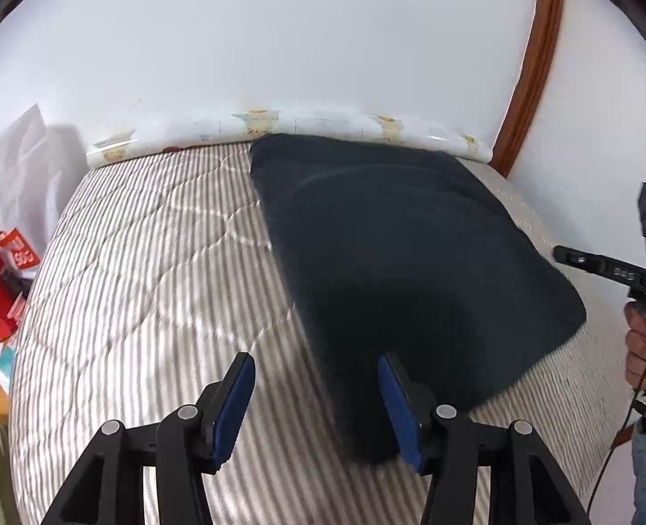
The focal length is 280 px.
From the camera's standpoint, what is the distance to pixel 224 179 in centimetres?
34.4

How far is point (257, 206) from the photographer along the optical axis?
313mm

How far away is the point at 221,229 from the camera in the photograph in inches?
10.99

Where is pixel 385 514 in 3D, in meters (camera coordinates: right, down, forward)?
(0.044, 0.169, 0.126)

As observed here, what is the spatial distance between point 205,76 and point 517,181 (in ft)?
2.722

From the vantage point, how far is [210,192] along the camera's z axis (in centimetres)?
32.1

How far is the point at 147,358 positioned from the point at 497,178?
2.619ft

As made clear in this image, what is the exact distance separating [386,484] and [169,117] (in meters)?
0.557

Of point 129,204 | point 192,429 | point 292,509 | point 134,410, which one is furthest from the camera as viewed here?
point 129,204

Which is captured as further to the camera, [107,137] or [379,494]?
[107,137]

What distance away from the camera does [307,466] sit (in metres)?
0.145

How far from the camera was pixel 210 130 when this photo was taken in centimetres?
38.8

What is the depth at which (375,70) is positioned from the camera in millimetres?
430

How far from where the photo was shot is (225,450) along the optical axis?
0.213ft

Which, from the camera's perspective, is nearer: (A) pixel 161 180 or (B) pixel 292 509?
(B) pixel 292 509

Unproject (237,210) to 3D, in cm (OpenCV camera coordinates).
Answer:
(-9.7, -6.1, 30.3)

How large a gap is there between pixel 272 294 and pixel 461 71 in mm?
623

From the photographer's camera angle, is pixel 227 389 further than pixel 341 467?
No

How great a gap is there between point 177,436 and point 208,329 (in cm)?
15.4

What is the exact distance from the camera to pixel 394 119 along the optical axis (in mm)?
524

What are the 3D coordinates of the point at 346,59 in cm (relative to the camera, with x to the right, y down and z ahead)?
(4.4, -37.0, 40.2)

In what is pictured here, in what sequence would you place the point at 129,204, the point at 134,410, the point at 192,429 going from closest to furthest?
the point at 192,429, the point at 134,410, the point at 129,204

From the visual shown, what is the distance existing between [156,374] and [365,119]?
53.7 cm
